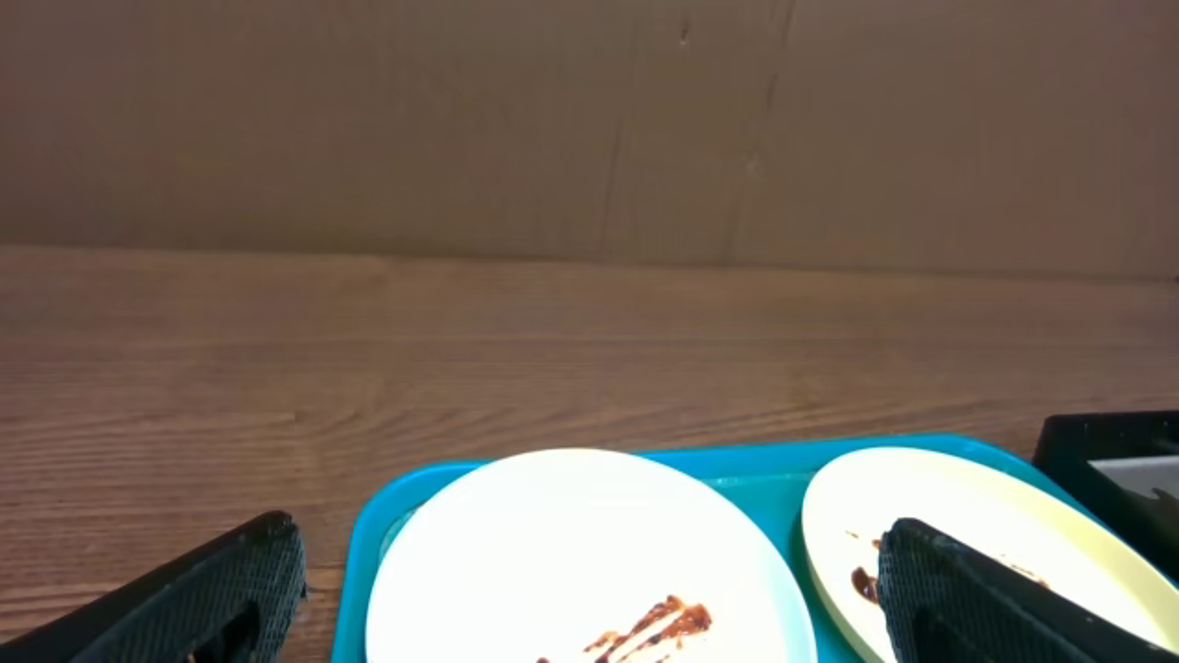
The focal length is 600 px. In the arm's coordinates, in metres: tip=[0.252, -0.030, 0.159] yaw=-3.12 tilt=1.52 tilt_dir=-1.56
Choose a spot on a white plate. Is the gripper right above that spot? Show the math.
White plate: pixel (581, 551)
Spot straight below the gripper: below the image
Offset right in the image: about 0.016 m
Offset up in the image: about 0.141 m
Image right, in the arm's axes = (cos(yaw), sin(yaw)) = (cos(-3.12), sin(-3.12)) = (-1.000, -0.022)
Image up, in the arm's axes = (-sin(yaw), cos(yaw)) = (0.022, -1.000)
Move = offset right * image right + offset up * image up = 0.016 * (-1.000, -0.022) + 0.141 * (0.022, -1.000) = (-0.013, -0.141) m
Target = tip + move = (0.252, -0.030) + (-0.013, -0.141) = (0.239, -0.171) m
Length of the move = sqrt((-0.013)^2 + (-0.141)^2) = 0.142 m
Lined up (within 0.02 m)? 0.142 >= 0.02, so no
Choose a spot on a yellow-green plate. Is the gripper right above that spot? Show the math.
Yellow-green plate: pixel (1004, 525)
Spot straight below the gripper: below the image
Offset right in the image: about 0.263 m
Offset up in the image: about 0.181 m
Image right, in the arm's axes = (cos(yaw), sin(yaw)) = (cos(-3.12), sin(-3.12)) = (-1.000, -0.022)
Image up, in the arm's axes = (-sin(yaw), cos(yaw)) = (0.022, -1.000)
Move = offset right * image right + offset up * image up = 0.263 * (-1.000, -0.022) + 0.181 * (0.022, -1.000) = (-0.259, -0.187) m
Target = tip + move = (0.252, -0.030) + (-0.259, -0.187) = (-0.007, -0.217) m
Length of the move = sqrt((-0.259)^2 + (-0.187)^2) = 0.319 m
Lined up (within 0.02 m)? 0.319 >= 0.02, so no
